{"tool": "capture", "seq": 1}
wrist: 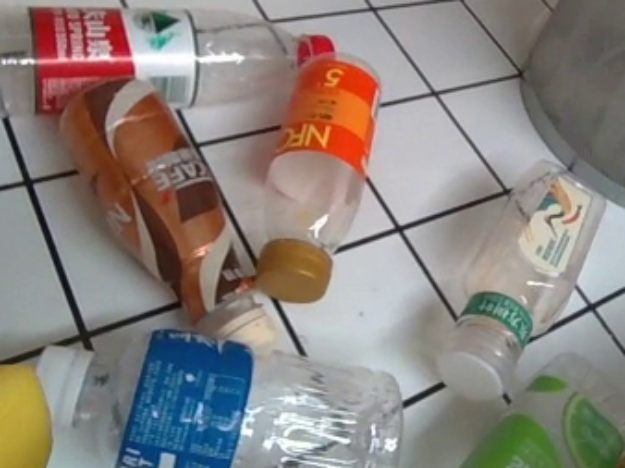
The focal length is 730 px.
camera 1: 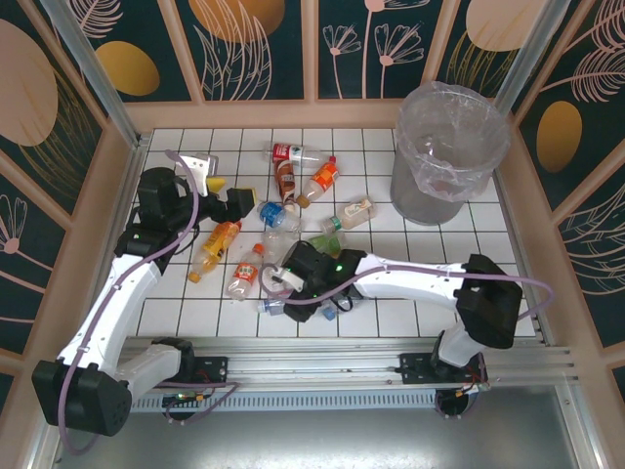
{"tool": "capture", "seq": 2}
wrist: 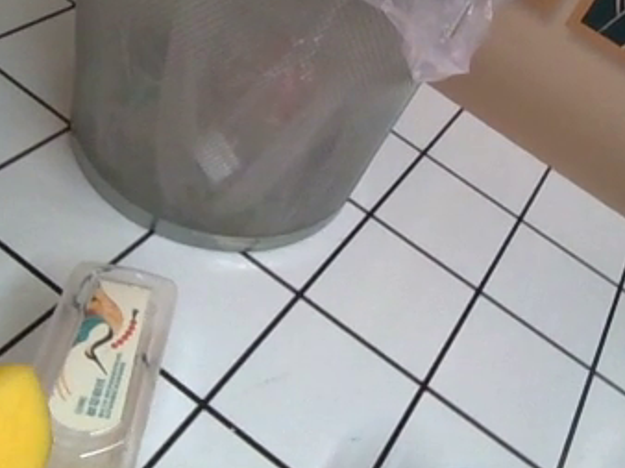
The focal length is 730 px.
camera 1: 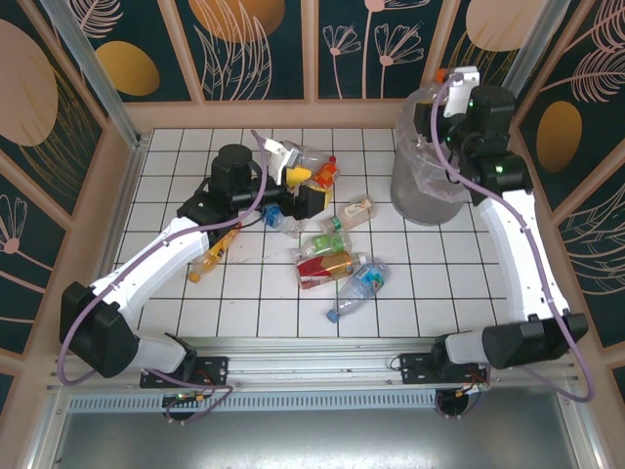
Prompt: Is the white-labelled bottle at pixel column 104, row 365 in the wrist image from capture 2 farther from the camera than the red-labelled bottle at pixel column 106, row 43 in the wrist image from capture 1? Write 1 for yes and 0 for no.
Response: 0

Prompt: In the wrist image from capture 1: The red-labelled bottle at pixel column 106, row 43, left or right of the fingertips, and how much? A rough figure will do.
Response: 168 millimeters left

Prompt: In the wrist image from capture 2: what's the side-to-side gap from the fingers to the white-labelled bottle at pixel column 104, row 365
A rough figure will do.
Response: 139 millimeters left

